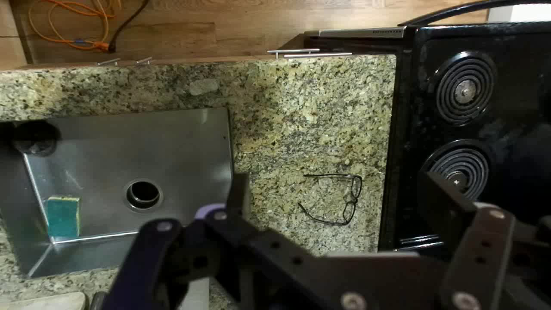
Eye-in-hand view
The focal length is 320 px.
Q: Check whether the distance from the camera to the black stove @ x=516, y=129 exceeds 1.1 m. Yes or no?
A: no
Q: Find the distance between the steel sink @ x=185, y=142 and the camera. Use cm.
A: 85.4 cm
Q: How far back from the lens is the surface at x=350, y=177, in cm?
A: 80.3 cm
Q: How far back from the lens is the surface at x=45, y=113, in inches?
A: 25.1 in
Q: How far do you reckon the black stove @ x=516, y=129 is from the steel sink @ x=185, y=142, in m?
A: 0.844 m
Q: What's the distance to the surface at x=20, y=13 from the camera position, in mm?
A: 1247 mm
